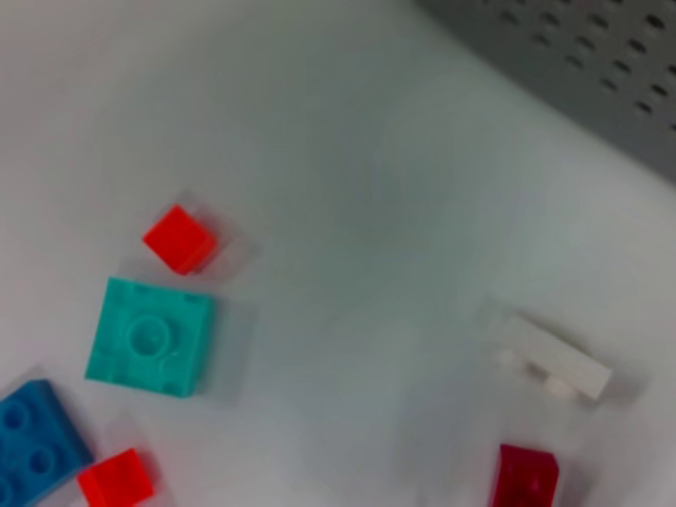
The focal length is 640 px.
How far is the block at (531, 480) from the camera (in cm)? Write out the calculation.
Actual size ≈ 1.7 cm
Opposite edges: (495, 474), (557, 485)
Size in pixels = √((557 - 495)² + (485 - 474)²) = 63 px
Distance from the camera = focal length · actual size / size in pixels = 640 · 1.7 / 63 = 17.3 cm
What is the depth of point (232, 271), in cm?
20.4
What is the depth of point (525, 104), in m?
0.20
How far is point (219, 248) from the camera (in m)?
0.21
